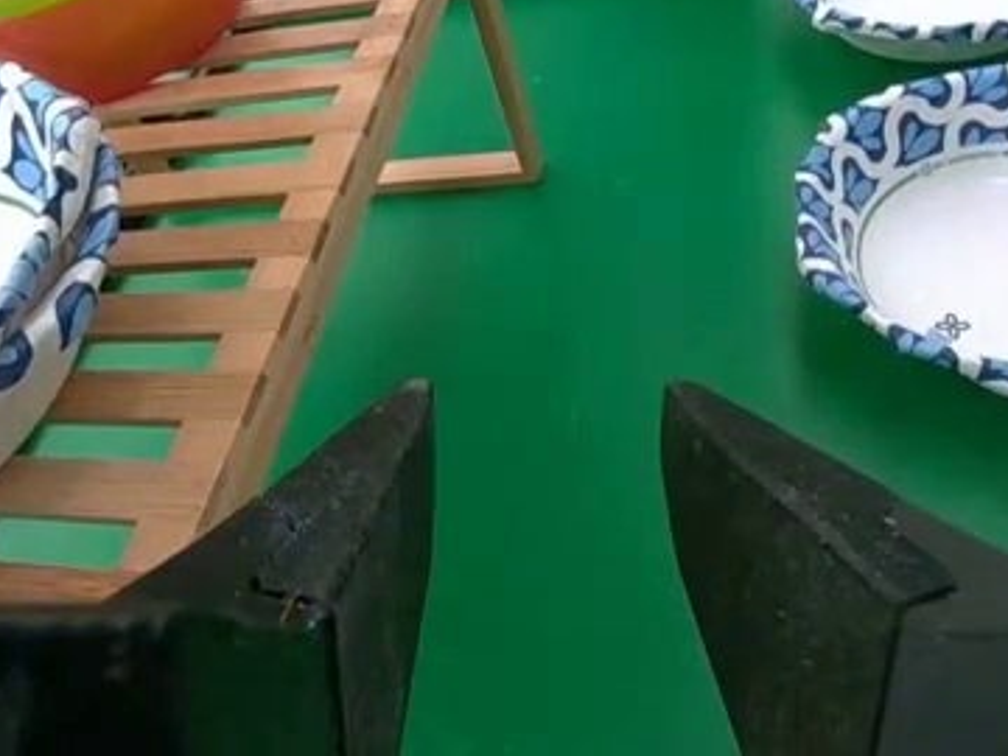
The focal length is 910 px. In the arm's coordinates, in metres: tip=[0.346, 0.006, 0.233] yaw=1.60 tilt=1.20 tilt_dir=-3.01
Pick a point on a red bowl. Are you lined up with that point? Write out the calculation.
Red bowl: at (96, 29)
Going straight down, the gripper lands: below the picture
Offset right in the picture ≈ -0.154 m
Offset up in the picture ≈ 0.223 m
Picture right, in the arm's axes = (cos(yaw), sin(yaw)) = (cos(1.60), sin(1.60)) = (-0.029, 1.000)
Picture up, in the arm's axes = (-sin(yaw), cos(yaw)) = (-1.000, -0.029)
Move = offset right × picture right + offset up × picture up = -0.154 × (-0.029, 1.000) + 0.223 × (-1.000, -0.029) = (-0.219, -0.160) m
New position = tip + move = (0.346, 0.006) + (-0.219, -0.160) = (0.127, -0.154) m
Length of the move = √((-0.219)² + (-0.160)²) = 0.271 m
Lined up (within 0.02 m)? 0.271 ≥ 0.02, so no
